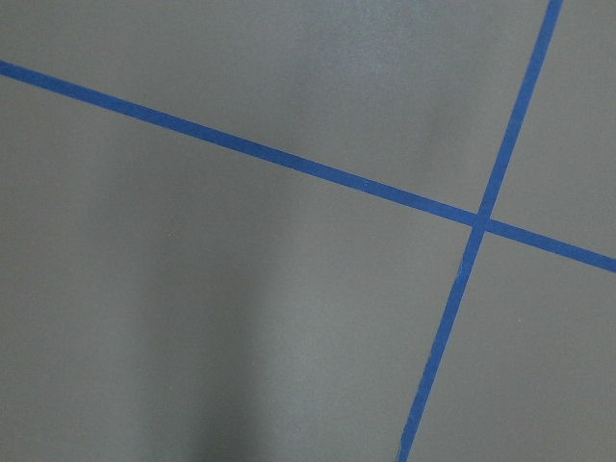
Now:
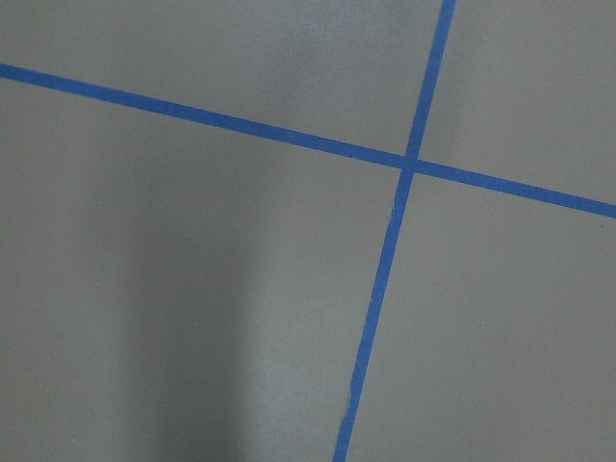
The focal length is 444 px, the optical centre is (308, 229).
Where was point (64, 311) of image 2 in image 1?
[122, 340]
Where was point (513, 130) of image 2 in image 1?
[587, 197]
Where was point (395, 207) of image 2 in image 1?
[462, 264]
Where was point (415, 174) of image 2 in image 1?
[486, 233]
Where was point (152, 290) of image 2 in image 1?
[212, 326]
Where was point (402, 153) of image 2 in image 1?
[474, 212]
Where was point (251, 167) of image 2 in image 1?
[323, 213]
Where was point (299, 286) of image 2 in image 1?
[359, 335]
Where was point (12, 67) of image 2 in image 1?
[94, 93]
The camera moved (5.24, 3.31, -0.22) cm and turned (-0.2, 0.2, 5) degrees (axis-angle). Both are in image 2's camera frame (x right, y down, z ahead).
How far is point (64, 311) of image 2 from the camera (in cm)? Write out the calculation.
Same point in image 1: (122, 340)
Lens distortion: small
Corrected for the turn = (122, 340) rotated by (0.2, -0.2, -5) degrees = (131, 354)
Disparity in x = 131 - 64 = 67 px
Pixels from centre = 131 - 308 = -177 px
Depth = (focal length × move right - pixels from centre × move ahead) / disparity = (444 × 5.24 - (-177) × (-0.22)) / 67 = (2326.56 - 38.94) / 67 = 2287.62 / 67 = 34.1 cm
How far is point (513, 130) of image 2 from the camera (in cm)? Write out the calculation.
Same point in image 1: (587, 197)
Lens distortion: small
Corrected for the turn = (587, 197) rotated by (0.2, -0.2, -5) degrees = (581, 171)
Disparity in x = 581 - 513 = 68 px
Pixels from centre = 581 - 308 = 273 px
Depth = (focal length × move right - pixels from centre × move ahead) / disparity = (444 × 5.24 - 273 × (-0.22)) / 68 = (2326.56 - (-60.06)) / 68 = 2386.62 / 68 = 35.1 cm
